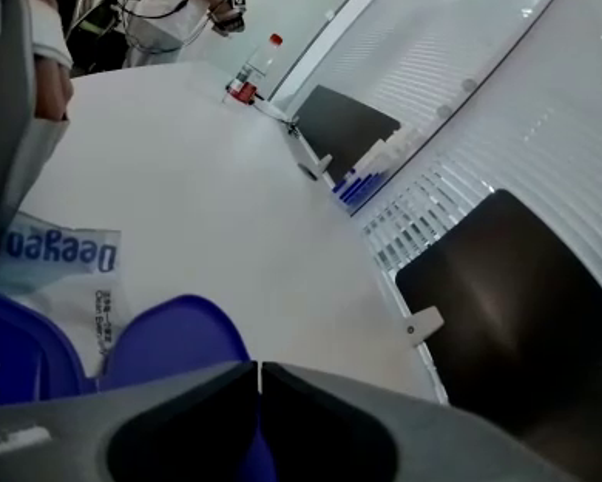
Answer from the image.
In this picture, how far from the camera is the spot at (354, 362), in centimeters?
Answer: about 20.1 centimeters
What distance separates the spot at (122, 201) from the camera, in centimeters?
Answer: about 13.7 centimeters
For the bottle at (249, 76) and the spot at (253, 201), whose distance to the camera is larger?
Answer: the bottle at (249, 76)
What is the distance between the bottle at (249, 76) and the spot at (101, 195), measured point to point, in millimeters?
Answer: about 524 millimeters
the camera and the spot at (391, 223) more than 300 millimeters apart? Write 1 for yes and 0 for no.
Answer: 1
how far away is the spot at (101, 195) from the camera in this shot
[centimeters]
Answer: about 12.6 centimeters
